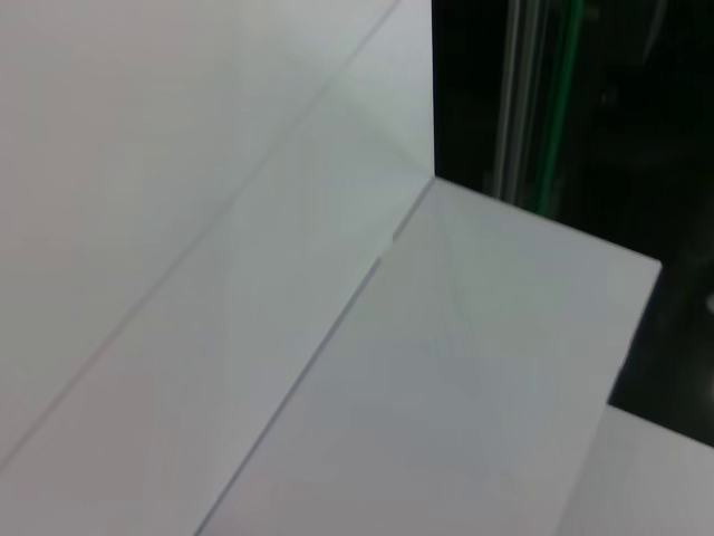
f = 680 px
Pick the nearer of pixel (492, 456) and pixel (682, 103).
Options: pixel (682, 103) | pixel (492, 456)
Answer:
pixel (492, 456)
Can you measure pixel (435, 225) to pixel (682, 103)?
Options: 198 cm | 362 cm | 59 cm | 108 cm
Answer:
198 cm
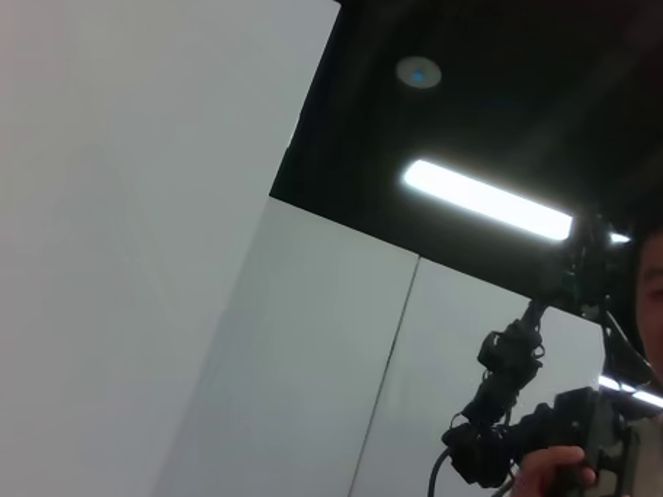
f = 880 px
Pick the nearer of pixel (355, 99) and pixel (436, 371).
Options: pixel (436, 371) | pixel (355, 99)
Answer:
pixel (436, 371)
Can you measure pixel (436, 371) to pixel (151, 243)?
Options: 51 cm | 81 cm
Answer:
81 cm
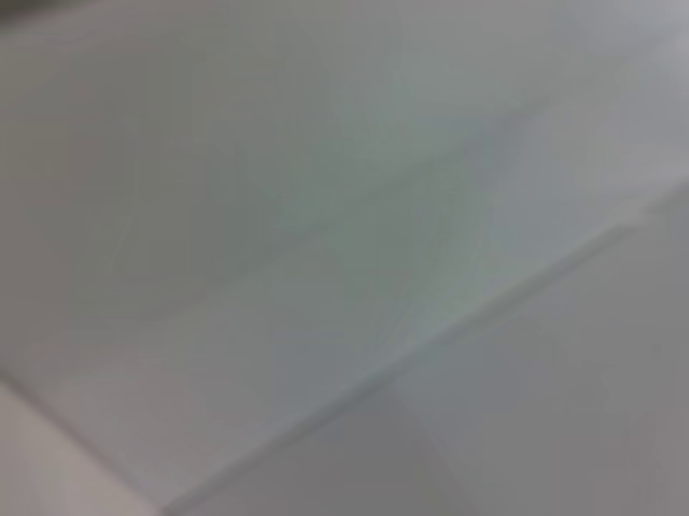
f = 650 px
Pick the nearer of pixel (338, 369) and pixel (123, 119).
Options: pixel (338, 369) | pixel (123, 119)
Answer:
pixel (123, 119)
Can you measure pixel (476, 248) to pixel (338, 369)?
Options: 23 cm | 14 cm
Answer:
23 cm
